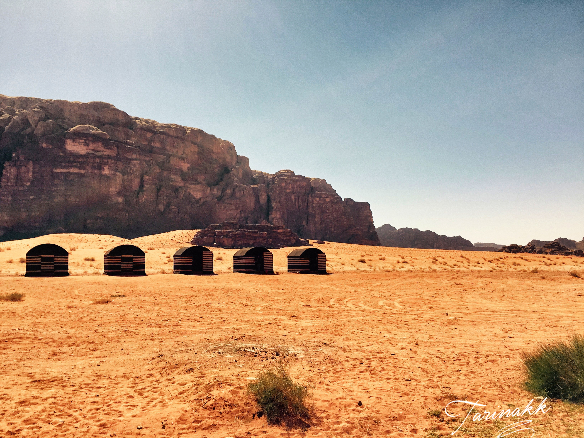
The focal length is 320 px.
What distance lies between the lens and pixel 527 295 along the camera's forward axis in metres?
17.8

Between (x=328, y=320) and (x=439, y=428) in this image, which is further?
(x=328, y=320)

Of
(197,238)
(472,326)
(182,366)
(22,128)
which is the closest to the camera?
(182,366)

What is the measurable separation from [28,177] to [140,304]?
82132mm

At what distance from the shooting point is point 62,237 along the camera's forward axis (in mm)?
57062

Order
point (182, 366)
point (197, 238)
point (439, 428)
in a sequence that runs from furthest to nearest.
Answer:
point (197, 238)
point (182, 366)
point (439, 428)

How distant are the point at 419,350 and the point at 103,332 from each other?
8.98m

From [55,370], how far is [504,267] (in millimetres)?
44866

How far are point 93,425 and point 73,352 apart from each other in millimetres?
4079

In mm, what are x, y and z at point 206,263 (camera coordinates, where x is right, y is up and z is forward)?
(-7952, -4113, 29922)

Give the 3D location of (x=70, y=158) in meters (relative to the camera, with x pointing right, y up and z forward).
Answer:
(-52.58, 14.42, 76.50)

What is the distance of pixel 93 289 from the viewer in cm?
1820

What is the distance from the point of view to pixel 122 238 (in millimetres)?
62781

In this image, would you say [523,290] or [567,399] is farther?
[523,290]

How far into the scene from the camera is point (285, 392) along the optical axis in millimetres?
5062

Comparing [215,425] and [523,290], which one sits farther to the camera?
[523,290]

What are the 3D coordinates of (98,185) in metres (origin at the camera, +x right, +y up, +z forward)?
(-46.59, 7.99, 77.56)

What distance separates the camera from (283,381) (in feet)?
16.9

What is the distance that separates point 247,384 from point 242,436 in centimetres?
135

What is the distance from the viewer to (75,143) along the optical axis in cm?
7669

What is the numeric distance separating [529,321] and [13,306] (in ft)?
63.6

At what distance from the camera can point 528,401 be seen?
200 inches

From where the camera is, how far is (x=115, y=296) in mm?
16266
